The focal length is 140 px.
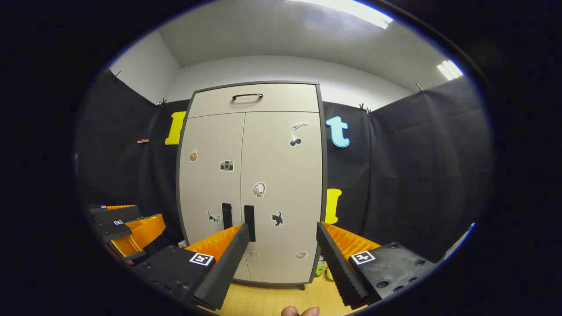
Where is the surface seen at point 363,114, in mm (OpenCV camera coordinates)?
(756, -497, 1085)

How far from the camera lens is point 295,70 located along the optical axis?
1.466 metres

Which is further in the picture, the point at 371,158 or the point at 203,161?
the point at 371,158

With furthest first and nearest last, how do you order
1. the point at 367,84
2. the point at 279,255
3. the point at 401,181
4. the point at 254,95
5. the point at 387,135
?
1. the point at 367,84
2. the point at 387,135
3. the point at 401,181
4. the point at 254,95
5. the point at 279,255

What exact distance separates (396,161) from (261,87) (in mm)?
1014

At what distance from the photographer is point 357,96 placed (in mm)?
1455

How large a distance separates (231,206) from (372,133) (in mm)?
1217

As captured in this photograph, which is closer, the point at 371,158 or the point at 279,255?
the point at 279,255

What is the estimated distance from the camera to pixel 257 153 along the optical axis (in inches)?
17.05

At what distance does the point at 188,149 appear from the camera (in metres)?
0.433

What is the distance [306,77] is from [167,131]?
164.0 centimetres

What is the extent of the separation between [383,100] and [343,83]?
748mm

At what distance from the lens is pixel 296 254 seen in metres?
0.388

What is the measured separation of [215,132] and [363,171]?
3.474 ft

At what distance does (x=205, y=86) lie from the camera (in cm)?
127.1

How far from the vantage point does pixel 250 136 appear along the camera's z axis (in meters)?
0.443

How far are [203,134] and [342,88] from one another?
174.4 cm

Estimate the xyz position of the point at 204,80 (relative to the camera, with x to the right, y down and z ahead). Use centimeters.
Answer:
(-96.6, -115.0, 127.8)

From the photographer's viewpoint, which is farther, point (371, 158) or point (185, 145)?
point (371, 158)

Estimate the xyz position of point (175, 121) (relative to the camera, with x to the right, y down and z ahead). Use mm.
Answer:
(-785, -333, 786)

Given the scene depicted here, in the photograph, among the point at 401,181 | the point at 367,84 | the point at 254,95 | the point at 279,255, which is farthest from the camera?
the point at 367,84

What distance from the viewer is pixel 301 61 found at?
4.947 feet

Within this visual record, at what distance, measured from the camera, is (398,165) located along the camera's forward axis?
2.476 feet
